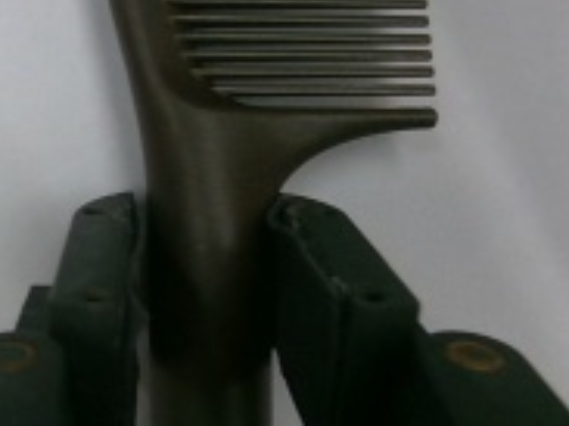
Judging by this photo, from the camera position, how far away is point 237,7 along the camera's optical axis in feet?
0.284

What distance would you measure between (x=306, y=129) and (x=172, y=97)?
0.058ft

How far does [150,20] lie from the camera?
8.3 centimetres

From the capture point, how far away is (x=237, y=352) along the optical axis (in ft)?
0.286

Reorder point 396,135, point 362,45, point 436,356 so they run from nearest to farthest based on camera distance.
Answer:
point 436,356 → point 362,45 → point 396,135

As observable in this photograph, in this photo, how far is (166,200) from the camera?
86mm

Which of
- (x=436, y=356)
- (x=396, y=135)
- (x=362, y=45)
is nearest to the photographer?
(x=436, y=356)

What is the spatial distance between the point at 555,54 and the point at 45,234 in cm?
9.0

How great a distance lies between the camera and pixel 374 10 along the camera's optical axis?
0.302 ft

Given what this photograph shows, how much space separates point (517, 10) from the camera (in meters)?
0.122

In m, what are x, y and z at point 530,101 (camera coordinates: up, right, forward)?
(0.019, 0.040, 0.124)

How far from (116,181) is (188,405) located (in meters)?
0.038

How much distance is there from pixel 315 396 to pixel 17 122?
0.061 metres

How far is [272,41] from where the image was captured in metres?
0.088

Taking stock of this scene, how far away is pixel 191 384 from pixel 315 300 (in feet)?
0.070

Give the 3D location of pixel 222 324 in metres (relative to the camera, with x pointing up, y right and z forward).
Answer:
(-0.014, -0.008, 0.086)

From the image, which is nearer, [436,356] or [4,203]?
[436,356]

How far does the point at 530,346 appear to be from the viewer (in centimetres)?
12.9

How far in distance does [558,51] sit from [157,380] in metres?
0.087

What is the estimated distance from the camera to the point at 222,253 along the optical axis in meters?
0.086

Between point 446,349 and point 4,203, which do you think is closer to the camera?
point 446,349

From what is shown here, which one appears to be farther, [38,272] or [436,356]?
[38,272]

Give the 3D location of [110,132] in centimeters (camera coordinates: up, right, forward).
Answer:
(1.3, -2.8, 10.5)
